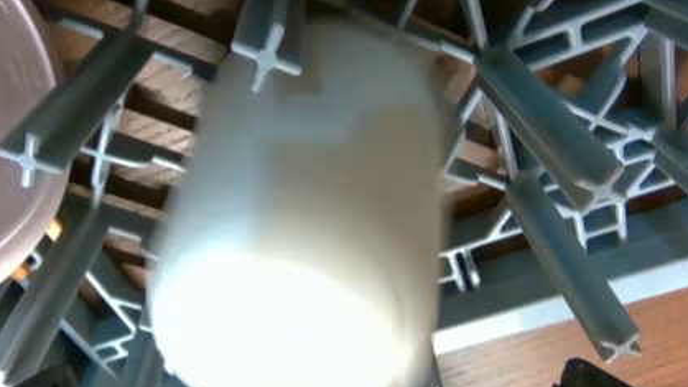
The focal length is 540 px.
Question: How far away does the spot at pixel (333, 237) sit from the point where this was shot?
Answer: 11.1 centimeters

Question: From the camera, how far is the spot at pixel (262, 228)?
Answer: 10.9 centimeters

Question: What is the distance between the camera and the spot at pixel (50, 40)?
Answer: 12.9 centimeters

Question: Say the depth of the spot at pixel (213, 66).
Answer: 18.1 centimeters

